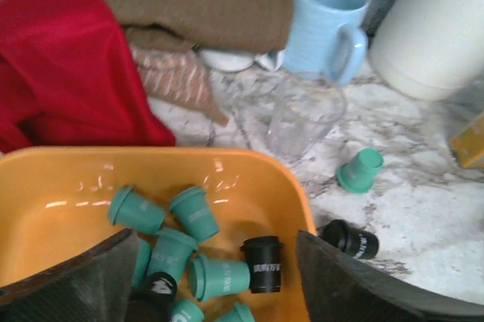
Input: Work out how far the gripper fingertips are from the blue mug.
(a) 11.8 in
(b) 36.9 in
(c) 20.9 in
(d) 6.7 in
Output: a
